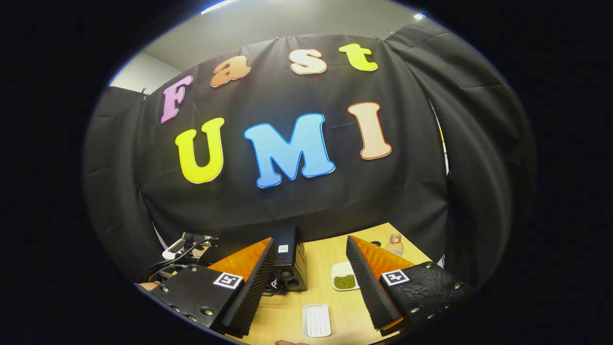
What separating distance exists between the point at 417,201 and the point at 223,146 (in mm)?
988

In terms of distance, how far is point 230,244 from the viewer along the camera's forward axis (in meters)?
0.464

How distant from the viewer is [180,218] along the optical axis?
0.607m

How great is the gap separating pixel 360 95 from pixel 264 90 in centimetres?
44.4

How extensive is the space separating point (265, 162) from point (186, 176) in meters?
0.441

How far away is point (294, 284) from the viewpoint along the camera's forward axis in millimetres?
358

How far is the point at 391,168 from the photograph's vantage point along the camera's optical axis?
0.652 m

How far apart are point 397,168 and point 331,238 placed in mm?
500

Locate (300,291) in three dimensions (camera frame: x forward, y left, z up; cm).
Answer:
(37.8, 2.6, -44.3)

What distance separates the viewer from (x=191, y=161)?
58.5cm

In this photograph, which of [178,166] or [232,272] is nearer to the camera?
[232,272]

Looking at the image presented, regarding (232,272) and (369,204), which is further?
(369,204)

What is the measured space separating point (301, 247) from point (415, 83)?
3.491 feet

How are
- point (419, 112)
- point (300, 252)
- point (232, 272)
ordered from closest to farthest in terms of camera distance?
point (232, 272) → point (300, 252) → point (419, 112)

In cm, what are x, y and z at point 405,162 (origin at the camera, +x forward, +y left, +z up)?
(64.3, -48.4, 7.5)

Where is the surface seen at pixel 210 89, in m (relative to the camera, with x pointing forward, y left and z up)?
(0.536, 0.491, 0.492)

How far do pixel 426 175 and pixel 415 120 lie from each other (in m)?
0.318

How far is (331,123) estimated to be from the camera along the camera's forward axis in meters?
0.613

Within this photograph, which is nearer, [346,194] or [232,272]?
[232,272]

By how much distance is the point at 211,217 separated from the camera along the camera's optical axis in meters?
0.636

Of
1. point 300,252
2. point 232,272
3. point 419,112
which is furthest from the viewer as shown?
point 419,112

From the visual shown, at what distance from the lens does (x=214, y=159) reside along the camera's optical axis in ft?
1.952

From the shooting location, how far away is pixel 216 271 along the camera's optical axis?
66mm
